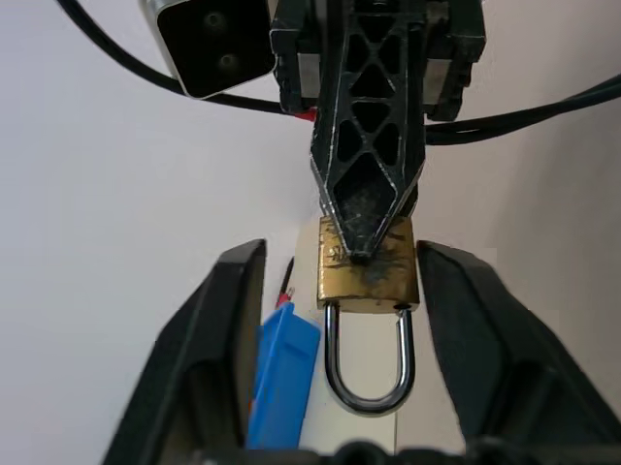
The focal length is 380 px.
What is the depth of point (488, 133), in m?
0.167
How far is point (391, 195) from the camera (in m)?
0.092
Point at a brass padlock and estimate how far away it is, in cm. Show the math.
Position in the image: (378, 286)
Edges: (325, 316), (410, 317)
Apparent size = √((410 - 325)² + (317 - 316)²) = 85 px
Actual size ≈ 2.2 cm
Depth = focal length · actual size / apparent size = 380 · 2.2 / 85 = 9.8 cm
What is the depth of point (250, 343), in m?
0.079
